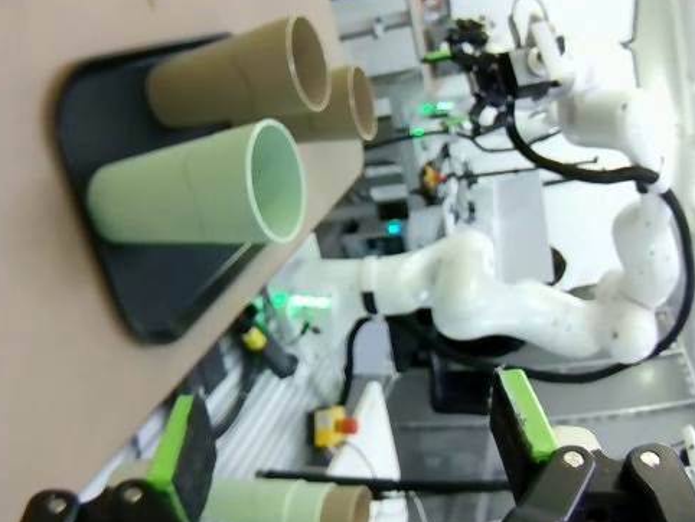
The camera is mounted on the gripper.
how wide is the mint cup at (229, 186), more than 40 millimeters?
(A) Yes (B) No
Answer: A
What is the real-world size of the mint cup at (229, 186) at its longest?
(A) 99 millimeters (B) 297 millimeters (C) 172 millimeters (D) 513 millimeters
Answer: C
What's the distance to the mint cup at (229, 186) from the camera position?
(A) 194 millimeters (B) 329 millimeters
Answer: B
